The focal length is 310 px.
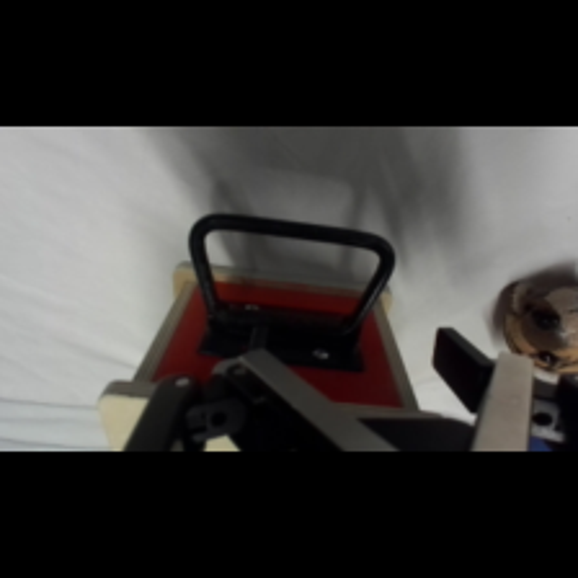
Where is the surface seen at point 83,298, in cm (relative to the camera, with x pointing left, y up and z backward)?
(15.4, -0.4, -23.4)

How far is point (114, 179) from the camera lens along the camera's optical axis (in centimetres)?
18.4

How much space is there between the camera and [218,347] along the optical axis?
16.0 cm

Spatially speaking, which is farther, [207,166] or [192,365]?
[207,166]

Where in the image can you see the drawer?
[277,339]

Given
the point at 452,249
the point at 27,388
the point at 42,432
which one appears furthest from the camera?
the point at 42,432

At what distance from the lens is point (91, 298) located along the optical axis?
0.233 metres

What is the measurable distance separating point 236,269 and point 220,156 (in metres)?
0.070

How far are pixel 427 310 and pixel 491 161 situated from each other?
4.01 inches

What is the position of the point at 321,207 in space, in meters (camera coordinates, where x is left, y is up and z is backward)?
(-0.019, 0.051, -0.187)

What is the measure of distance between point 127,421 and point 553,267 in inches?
10.10

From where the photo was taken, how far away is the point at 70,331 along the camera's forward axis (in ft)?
0.831

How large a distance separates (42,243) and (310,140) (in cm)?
18.9

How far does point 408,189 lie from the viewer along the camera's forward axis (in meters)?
0.179

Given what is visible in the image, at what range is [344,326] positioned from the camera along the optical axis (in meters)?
0.169

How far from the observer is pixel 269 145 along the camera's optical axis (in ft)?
0.557

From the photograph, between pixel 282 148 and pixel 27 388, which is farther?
pixel 27 388

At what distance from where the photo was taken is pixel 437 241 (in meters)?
0.195
